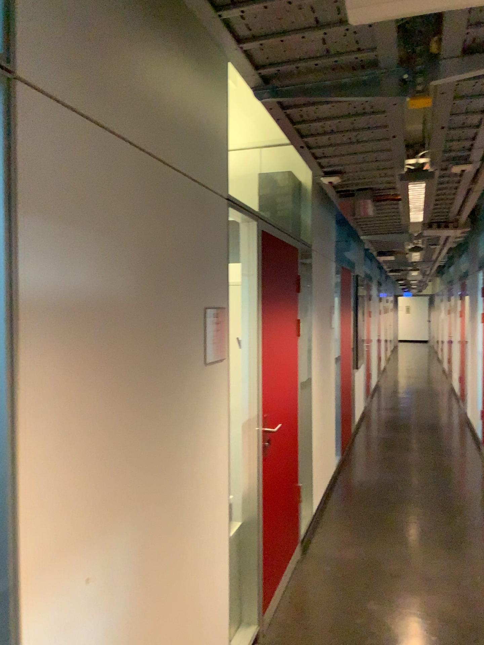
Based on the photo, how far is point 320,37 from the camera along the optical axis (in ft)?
4.09

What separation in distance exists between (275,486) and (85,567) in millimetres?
2074

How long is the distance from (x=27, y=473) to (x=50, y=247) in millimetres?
470

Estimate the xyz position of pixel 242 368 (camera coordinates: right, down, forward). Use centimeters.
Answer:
(1, 26, 268)

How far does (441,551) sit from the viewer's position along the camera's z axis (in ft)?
12.1

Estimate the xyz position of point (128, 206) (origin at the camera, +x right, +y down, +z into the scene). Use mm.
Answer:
(-312, -302, 1490)

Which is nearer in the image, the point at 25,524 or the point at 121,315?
the point at 25,524

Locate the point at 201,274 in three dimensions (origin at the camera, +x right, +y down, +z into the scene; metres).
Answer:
(-0.15, -0.16, 2.05)

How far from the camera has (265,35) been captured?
124 centimetres

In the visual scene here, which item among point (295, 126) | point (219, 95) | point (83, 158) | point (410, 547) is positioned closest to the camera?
point (83, 158)

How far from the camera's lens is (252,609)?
281cm

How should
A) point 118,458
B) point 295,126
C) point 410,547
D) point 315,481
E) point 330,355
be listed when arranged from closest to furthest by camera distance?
1. point 118,458
2. point 295,126
3. point 410,547
4. point 315,481
5. point 330,355

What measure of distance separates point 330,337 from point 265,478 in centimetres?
212

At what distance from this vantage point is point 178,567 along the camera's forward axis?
5.95 ft

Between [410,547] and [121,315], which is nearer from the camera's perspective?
[121,315]

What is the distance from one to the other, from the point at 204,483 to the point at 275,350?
4.09 feet

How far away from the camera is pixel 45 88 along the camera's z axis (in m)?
1.13

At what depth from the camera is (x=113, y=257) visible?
1.41 meters

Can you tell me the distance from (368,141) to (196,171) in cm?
64

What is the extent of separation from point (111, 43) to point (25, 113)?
45 cm

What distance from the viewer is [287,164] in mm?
4363

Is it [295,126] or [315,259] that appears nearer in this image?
[295,126]

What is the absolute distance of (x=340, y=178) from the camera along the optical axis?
2.56 m
